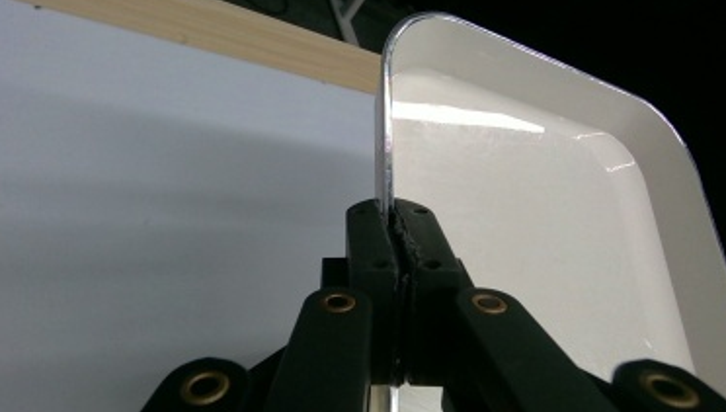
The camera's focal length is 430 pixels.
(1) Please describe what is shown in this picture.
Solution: A black two-fingered gripper with brass-coloured fittings is closed on the rim of a pale, shallow, tray-like container beside a light, flat surface with a wooden edge.
(2) If you measured straight from the surface at (486, 145) to the surface at (90, 120) with a ruler, what would you get? [m] Number only.
Solution: 0.209
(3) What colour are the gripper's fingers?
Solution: The gripper's fingers are black.
(4) What's the as-the-crow-flies distance from the surface at (588, 329) to the plate at pixel (541, 200)? [m] Number only.
Solution: 0.054
(5) How far apart are the surface at (127, 36) and the surface at (239, 334) in real space, point to point? [m] Number only.
Solution: 0.206
(6) The surface at (127, 36) farther than the plate at pixel (541, 200) by? [m] Number only.
Solution: 0.093
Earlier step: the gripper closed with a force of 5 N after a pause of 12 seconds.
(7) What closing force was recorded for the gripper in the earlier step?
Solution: A force of 5 N.
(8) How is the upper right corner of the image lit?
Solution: The upper right corner is very dark, almost entirely black.
